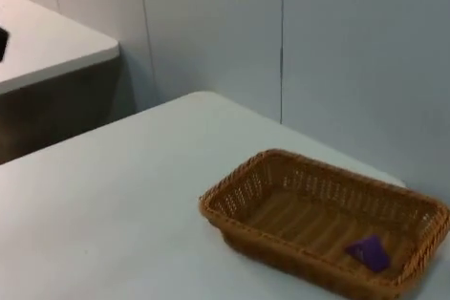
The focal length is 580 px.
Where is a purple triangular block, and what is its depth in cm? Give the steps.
Location: (368, 251)
Opposite edges: (360, 240), (377, 271)
Apparent span = √((377 − 360)² + (271 − 240)²) = 35 px
Physical span ≈ 4.4 cm
Distance from the camera = focal length × physical span ÷ apparent span = 580 × 4.4 ÷ 35 = 72.9 cm
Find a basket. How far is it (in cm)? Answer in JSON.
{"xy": [289, 209], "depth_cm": 84.6}
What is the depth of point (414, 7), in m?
0.79
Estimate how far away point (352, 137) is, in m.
0.98
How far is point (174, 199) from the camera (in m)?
0.88
